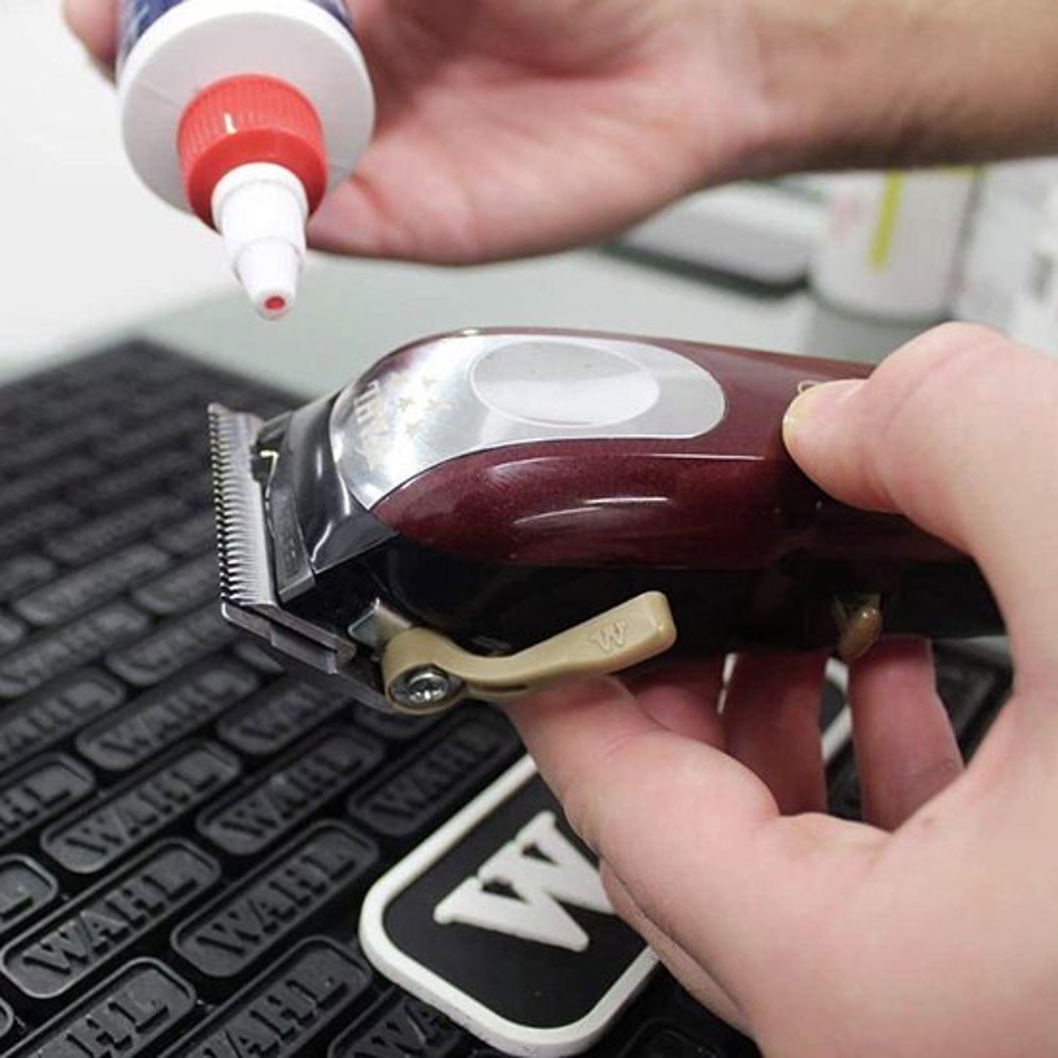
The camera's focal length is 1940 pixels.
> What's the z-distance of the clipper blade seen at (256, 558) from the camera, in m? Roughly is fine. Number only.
0.33
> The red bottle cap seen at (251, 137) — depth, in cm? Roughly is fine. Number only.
36
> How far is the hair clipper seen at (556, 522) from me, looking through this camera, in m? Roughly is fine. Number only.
0.32
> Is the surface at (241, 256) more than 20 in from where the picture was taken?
No
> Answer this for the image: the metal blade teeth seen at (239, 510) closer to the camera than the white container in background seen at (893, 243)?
Yes
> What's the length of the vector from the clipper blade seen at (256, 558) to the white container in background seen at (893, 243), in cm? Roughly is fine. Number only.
35
